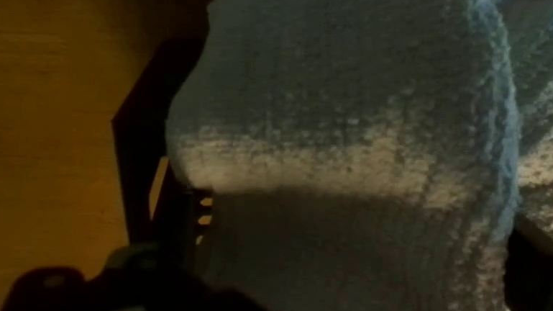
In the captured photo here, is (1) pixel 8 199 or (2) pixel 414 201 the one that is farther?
(1) pixel 8 199

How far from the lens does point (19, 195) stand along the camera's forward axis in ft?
0.998

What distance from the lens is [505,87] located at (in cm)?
12.2

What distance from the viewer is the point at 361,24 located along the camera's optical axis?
13.2cm

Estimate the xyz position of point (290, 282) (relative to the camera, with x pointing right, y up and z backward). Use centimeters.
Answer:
(0.3, -3.3, -13.9)

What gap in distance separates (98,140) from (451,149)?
0.732 ft

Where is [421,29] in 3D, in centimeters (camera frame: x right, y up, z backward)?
(3.4, 3.0, -12.6)

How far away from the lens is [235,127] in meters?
0.132

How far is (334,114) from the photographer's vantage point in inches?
4.97

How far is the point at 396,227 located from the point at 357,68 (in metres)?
0.040

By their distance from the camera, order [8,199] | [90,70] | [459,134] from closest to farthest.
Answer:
[459,134]
[90,70]
[8,199]

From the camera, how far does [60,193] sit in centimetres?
30.6

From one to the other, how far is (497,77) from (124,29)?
20.1cm

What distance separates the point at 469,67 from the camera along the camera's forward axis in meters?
0.121

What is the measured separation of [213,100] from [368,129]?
0.131 ft

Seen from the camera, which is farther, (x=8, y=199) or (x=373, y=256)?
(x=8, y=199)

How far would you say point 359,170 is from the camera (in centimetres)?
12.8

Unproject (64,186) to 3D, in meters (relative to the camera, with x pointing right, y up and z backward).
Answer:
(-0.126, -0.019, -0.304)

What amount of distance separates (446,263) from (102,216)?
9.31 inches

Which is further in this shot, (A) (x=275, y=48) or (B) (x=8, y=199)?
(B) (x=8, y=199)

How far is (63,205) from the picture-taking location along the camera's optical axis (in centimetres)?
30.9

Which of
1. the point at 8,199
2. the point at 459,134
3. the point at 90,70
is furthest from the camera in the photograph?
the point at 8,199

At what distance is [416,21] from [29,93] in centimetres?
22.6
